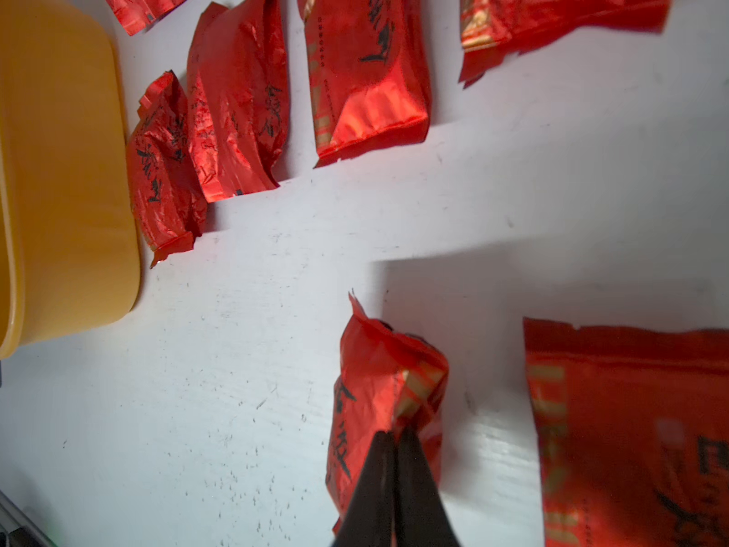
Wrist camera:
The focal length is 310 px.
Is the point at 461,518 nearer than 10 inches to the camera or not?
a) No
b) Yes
b)
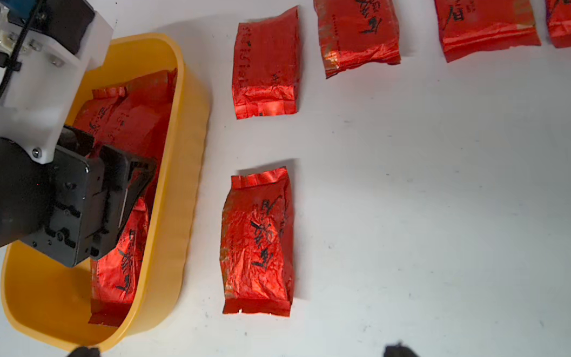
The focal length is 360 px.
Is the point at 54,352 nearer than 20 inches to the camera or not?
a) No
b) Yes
b)
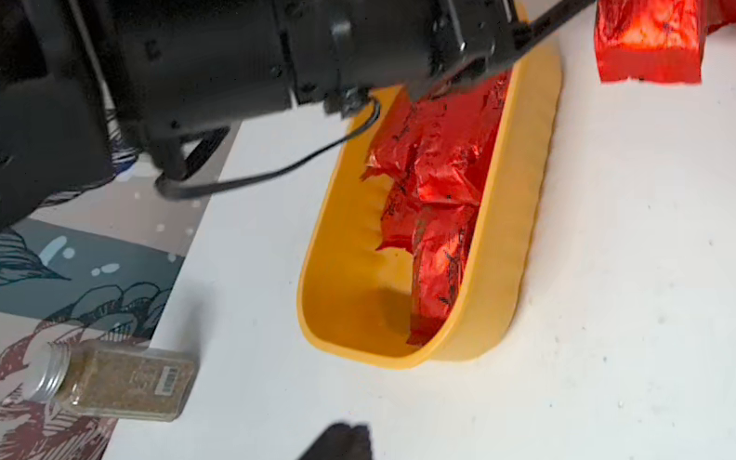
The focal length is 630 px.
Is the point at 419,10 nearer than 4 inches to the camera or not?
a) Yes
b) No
b)
